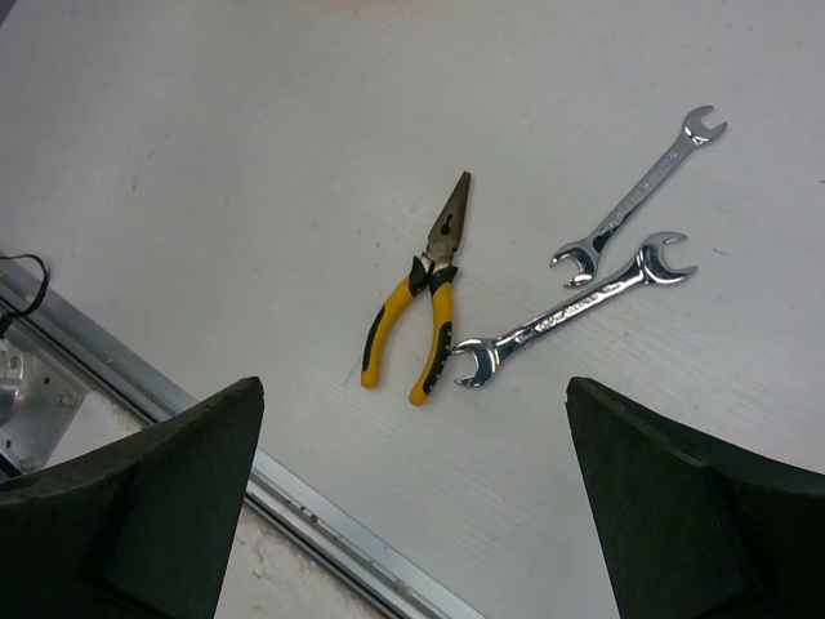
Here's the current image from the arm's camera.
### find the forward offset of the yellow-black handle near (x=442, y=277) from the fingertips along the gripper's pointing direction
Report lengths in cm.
16.4 centimeters

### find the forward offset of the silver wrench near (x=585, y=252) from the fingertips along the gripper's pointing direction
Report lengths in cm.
16.7 centimeters

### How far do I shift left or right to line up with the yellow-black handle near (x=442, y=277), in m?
right 0.019 meters

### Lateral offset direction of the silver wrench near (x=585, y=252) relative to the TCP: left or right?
right

